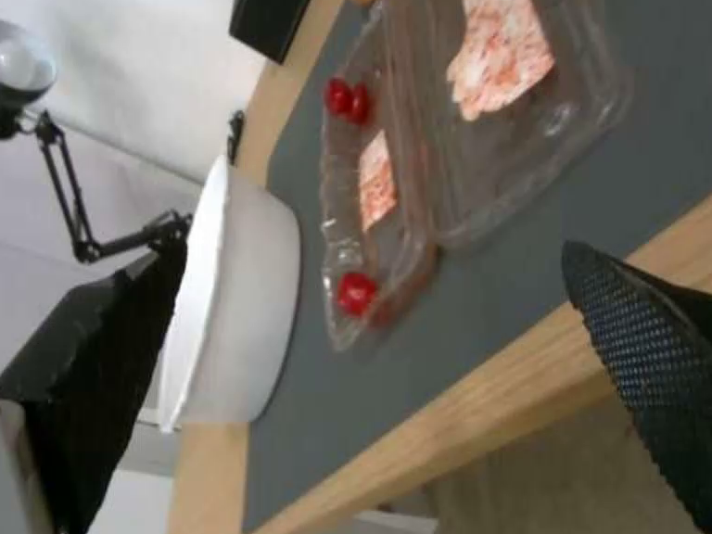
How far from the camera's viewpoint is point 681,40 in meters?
0.172

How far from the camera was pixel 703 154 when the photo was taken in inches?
6.22

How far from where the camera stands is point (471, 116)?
258 millimetres

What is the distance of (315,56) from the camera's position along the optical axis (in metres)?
0.582

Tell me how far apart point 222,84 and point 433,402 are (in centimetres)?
81.0

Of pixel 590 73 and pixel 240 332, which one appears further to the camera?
pixel 240 332

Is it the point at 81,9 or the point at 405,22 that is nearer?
the point at 405,22

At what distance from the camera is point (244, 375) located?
16.46 inches

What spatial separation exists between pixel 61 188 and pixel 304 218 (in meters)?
0.630

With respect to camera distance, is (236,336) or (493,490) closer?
(236,336)

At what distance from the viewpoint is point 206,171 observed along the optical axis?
42.14 inches

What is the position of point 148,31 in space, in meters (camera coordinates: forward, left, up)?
(0.829, 0.394, 0.336)

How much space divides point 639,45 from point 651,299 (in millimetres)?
134

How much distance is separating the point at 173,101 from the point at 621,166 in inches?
36.68

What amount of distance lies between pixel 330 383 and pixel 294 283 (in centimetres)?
10.8

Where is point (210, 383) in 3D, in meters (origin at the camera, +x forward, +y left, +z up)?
(0.403, 0.131, -0.078)

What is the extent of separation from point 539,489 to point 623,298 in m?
1.119

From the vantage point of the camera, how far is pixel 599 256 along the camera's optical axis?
4.27 inches

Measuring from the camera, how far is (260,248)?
0.420 metres

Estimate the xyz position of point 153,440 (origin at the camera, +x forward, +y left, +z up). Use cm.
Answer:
(102.2, 46.5, -29.8)

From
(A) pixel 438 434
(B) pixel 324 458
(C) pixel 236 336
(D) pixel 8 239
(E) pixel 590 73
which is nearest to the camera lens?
(E) pixel 590 73

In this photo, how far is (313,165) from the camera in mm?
496

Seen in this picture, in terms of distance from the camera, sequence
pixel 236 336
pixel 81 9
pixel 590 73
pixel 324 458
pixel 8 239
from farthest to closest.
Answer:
pixel 8 239 > pixel 81 9 > pixel 236 336 > pixel 324 458 > pixel 590 73
